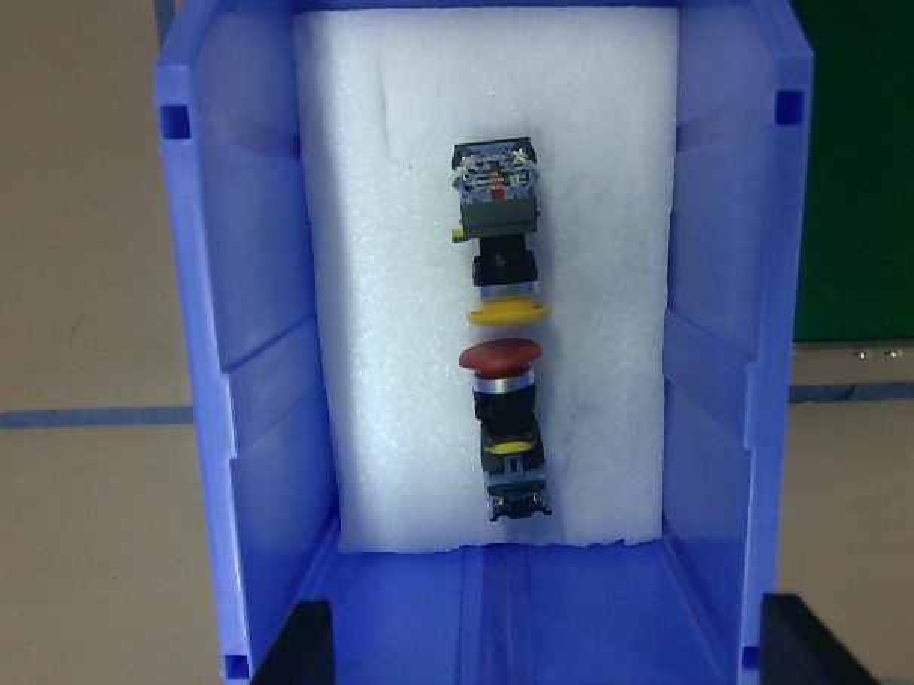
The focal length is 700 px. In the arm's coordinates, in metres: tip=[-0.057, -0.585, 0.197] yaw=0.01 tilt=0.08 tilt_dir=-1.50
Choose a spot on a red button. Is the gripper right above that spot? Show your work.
Red button: pixel (507, 430)
Going straight down, the gripper lands at: (514, 426)
Error right in the picture ≈ -0.003 m
Error up in the picture ≈ -0.002 m
Picture right, in the arm's axes = (cos(yaw), sin(yaw)) = (cos(0.01), sin(0.01)) = (1.000, 0.010)
Picture up, in the arm's axes = (-sin(yaw), cos(yaw)) = (-0.010, 1.000)
Move = error right × picture right + error up × picture up = -0.003 × (1.000, 0.010) + (-0.002) × (-0.010, 1.000) = (-0.003, -0.002) m
Target = tip + move = (-0.057, -0.585) + (-0.003, -0.002) = (-0.060, -0.587) m
Length of the move = √((-0.003)² + (-0.002)²) = 0.004 m
Lined up (within 0.02 m)? 0.004 < 0.02, so yes
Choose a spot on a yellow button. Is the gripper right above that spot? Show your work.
Yellow button: pixel (498, 240)
Going straight down, the gripper lands at: (514, 426)
Error right in the picture ≈ -0.005 m
Error up in the picture ≈ 0.082 m
Picture right, in the arm's axes = (cos(yaw), sin(yaw)) = (cos(0.01), sin(0.01)) = (1.000, 0.010)
Picture up, in the arm's axes = (-sin(yaw), cos(yaw)) = (-0.010, 1.000)
Move = error right × picture right + error up × picture up = -0.005 × (1.000, 0.010) + 0.082 × (-0.010, 1.000) = (-0.006, 0.082) m
Target = tip + move = (-0.057, -0.585) + (-0.006, 0.082) = (-0.063, -0.503) m
Length of the move = √((-0.006)² + 0.082²) = 0.082 m
Lined up (within 0.02 m)? 0.082 ≥ 0.02, so no
